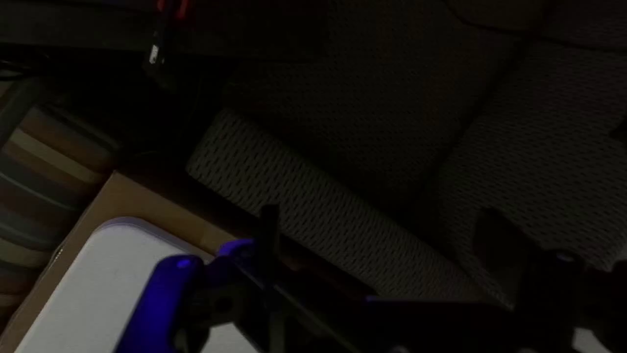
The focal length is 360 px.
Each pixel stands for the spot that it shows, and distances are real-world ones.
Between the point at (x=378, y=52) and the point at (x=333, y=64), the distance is 10 centimetres.
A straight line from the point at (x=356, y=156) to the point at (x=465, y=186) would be 24 centimetres long.
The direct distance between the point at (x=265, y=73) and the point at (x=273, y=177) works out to 20 centimetres.
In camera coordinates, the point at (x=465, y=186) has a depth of 75 centimetres.
